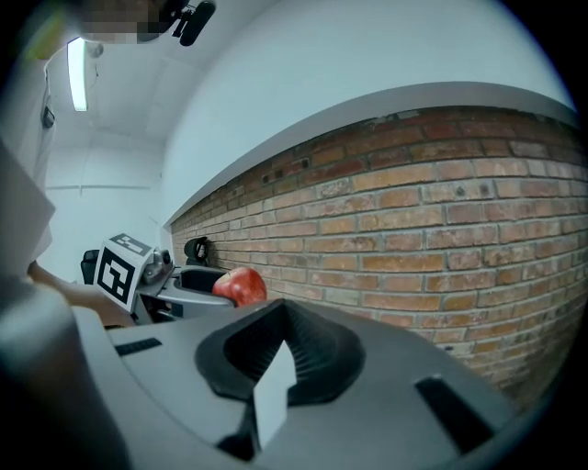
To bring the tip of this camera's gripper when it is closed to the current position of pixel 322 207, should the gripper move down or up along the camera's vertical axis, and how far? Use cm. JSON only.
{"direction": "up", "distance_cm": 13.6}

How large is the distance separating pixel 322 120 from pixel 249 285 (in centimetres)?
41.4

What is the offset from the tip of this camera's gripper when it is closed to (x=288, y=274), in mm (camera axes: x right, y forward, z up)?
(-2, 419, -103)

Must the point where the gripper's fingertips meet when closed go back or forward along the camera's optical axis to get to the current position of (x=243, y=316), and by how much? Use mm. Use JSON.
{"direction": "back", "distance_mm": 31}

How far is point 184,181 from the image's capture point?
839 millimetres

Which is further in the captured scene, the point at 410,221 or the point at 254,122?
the point at 254,122

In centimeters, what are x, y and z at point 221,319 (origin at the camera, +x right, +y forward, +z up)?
(-4.0, 6.7, -4.9)

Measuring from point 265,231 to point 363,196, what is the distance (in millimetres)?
393

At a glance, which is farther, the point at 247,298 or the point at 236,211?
the point at 236,211

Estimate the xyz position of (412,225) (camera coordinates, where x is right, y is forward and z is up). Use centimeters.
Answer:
(31.0, 29.1, 2.2)

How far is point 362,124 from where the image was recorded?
1.080 ft

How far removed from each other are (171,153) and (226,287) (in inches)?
79.72

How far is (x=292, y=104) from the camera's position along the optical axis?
0.30 meters

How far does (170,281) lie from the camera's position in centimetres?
15.2

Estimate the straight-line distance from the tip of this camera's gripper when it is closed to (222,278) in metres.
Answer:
0.13

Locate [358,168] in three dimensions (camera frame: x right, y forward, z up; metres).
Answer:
(0.195, 0.358, 0.189)

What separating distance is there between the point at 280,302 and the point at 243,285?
0.10 meters

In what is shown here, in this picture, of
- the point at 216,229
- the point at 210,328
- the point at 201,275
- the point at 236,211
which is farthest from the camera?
the point at 216,229

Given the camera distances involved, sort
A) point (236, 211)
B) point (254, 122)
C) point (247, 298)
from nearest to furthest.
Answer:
1. point (247, 298)
2. point (254, 122)
3. point (236, 211)

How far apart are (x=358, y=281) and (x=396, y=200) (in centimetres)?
25.1

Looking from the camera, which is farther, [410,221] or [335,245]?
[335,245]

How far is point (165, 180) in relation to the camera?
1.37 m

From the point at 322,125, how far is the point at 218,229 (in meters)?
0.79

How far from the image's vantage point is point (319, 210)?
0.44 m

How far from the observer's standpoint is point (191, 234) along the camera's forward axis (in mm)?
1136

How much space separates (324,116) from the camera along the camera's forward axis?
0.28 m

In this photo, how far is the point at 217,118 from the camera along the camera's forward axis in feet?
1.77
